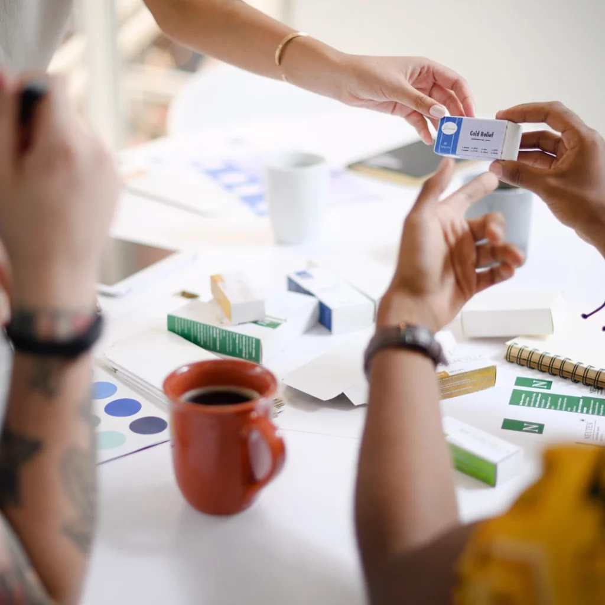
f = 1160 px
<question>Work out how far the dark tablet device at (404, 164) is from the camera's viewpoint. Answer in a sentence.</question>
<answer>From where the picture was taken, the dark tablet device at (404, 164) is about 152.1 cm away.</answer>
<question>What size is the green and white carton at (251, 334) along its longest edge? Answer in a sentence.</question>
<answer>In real life, the green and white carton at (251, 334) is about 13.4 cm long.</answer>
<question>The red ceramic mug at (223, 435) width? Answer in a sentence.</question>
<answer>The red ceramic mug at (223, 435) is approximately 7.7 cm in width.</answer>
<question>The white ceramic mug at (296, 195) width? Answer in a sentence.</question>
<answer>The true width of the white ceramic mug at (296, 195) is 6.6 cm.</answer>
